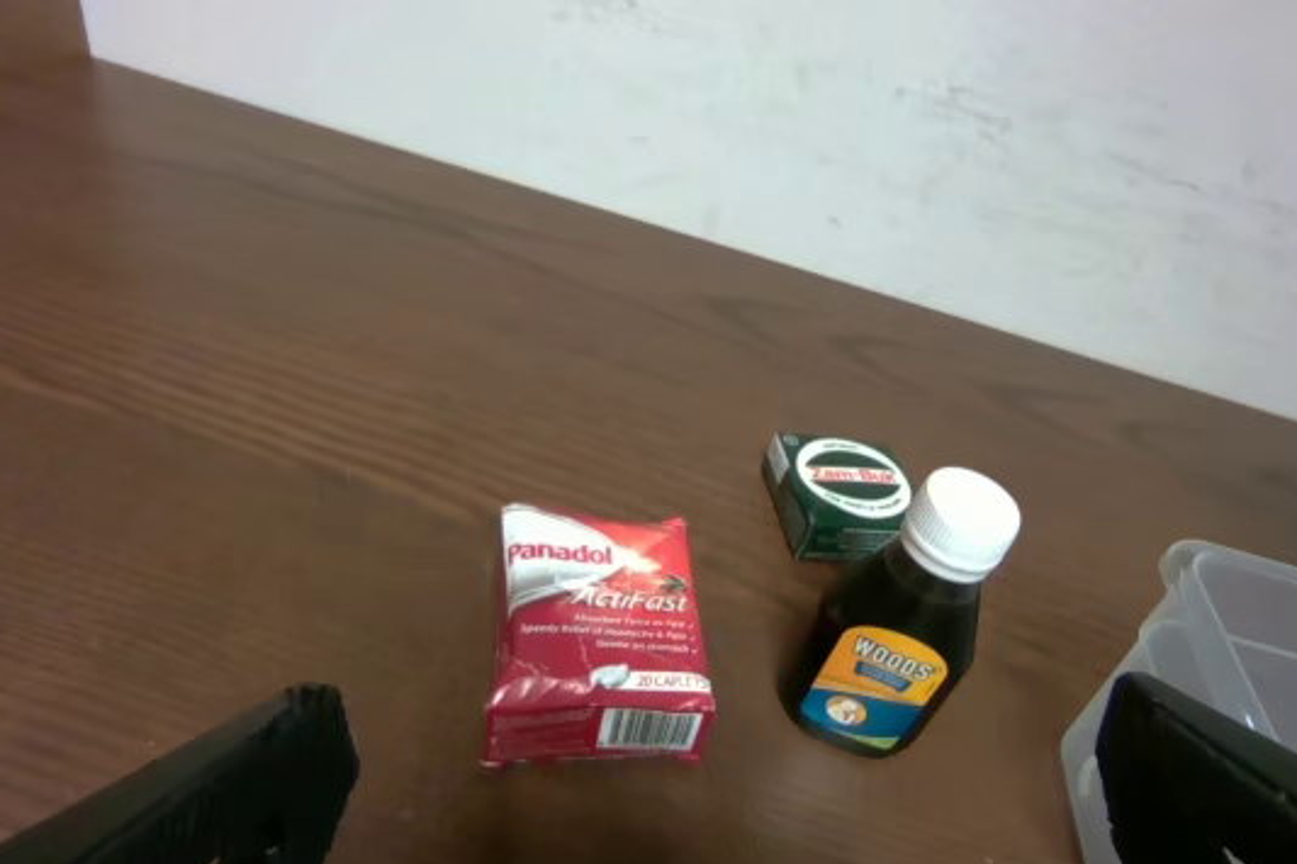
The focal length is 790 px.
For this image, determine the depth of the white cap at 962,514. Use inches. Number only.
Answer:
8.8
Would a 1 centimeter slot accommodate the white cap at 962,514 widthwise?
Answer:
Nope
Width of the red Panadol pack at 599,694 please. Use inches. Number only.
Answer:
2.6
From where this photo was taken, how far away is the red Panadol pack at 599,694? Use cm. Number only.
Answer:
23.8
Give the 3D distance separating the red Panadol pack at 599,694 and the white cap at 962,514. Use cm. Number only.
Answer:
11.9
